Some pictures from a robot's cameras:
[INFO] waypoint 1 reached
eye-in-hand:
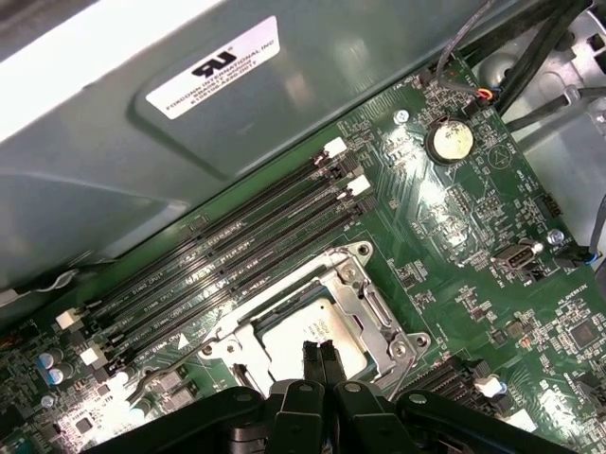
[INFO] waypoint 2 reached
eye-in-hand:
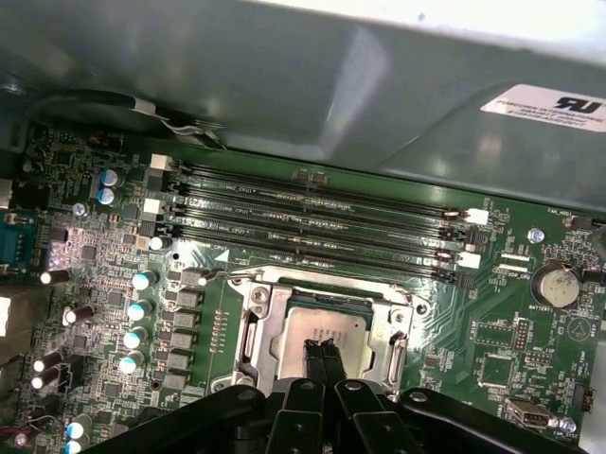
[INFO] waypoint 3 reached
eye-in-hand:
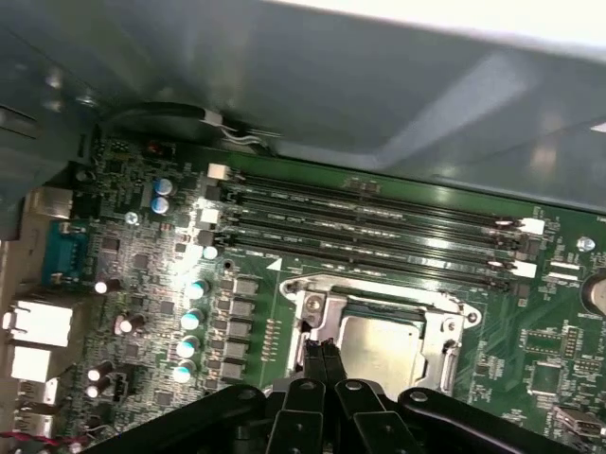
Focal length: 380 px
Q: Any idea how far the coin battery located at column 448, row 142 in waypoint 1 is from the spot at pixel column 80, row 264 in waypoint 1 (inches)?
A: Best guess: 7.5 in.
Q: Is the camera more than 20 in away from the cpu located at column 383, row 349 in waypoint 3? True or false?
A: False.
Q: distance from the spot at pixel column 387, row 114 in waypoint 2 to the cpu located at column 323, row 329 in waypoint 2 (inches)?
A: Somewhere around 4.5 in.
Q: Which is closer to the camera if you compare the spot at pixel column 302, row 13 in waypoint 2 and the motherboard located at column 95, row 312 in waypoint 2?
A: That's the spot at pixel column 302, row 13 in waypoint 2.
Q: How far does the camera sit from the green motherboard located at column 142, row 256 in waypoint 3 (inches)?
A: About 7.4 in.
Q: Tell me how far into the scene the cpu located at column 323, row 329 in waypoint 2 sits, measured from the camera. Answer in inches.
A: That's 7.3 in.
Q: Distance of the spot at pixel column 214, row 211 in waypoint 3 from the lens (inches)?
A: Somewhere near 6.7 in.
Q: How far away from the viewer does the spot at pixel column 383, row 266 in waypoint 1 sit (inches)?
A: Depth: 7.7 in.
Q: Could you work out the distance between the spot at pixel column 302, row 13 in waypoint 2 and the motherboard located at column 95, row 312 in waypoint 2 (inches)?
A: 7.1 in or so.
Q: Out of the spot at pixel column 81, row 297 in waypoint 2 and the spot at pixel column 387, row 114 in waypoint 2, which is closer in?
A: Should be the spot at pixel column 387, row 114 in waypoint 2.
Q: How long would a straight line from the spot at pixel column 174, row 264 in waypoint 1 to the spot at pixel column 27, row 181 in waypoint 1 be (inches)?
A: 4.6 in or so.
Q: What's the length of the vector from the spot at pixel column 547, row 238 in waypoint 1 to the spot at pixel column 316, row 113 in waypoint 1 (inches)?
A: Best guess: 5.4 in.
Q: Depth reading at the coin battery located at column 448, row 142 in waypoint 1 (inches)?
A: The depth is 7.4 in.
